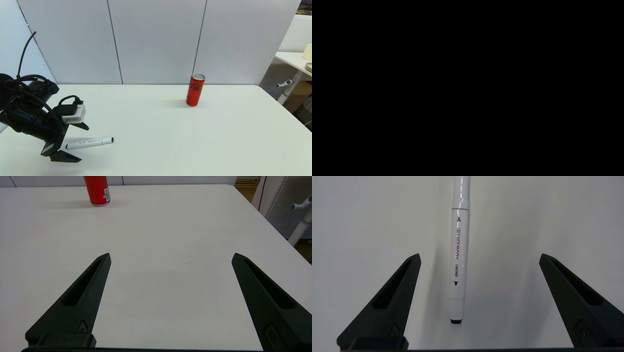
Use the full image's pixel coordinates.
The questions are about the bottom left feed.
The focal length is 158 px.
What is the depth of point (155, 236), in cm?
37.0
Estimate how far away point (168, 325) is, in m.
0.22
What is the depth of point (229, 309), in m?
0.24
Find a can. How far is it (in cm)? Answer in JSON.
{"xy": [97, 190], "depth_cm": 44.2}
